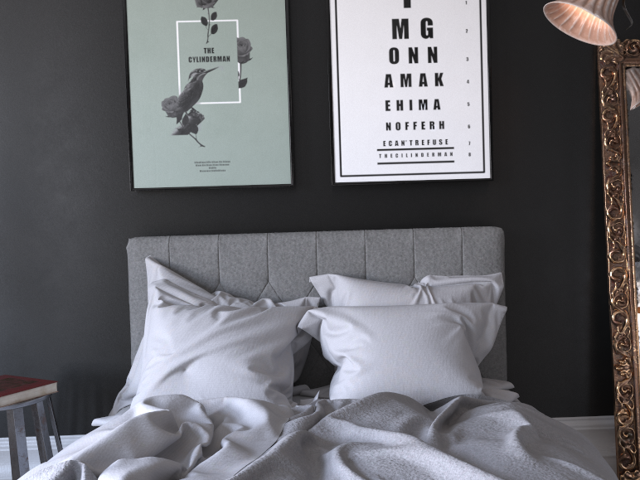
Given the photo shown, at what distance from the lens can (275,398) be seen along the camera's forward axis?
2.87 m

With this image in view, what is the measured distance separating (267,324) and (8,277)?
145 centimetres

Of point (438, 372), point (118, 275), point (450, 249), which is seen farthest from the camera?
point (118, 275)

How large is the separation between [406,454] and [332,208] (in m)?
1.77

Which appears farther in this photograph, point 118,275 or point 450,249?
point 118,275

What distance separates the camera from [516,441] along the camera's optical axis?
210 centimetres

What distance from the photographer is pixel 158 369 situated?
2923 millimetres

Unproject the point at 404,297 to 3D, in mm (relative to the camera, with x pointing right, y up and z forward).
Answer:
(379, -255, 3263)

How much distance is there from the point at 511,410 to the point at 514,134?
1.62 metres

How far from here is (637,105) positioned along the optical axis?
350cm

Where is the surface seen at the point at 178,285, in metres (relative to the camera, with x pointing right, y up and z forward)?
(-0.63, -0.20, 3.34)

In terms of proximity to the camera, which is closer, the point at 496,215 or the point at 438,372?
the point at 438,372

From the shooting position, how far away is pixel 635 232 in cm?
348

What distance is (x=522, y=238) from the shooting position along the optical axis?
11.8 ft

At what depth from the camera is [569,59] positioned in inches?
140

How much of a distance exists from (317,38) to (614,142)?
1.53 meters

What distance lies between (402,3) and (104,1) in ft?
4.74

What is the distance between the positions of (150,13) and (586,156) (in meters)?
2.23

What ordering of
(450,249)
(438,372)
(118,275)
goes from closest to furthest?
(438,372), (450,249), (118,275)

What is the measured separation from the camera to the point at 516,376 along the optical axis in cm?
363

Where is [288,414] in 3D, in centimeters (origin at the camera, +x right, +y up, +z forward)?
(-11, -59, 250)

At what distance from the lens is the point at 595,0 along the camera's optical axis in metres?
2.78
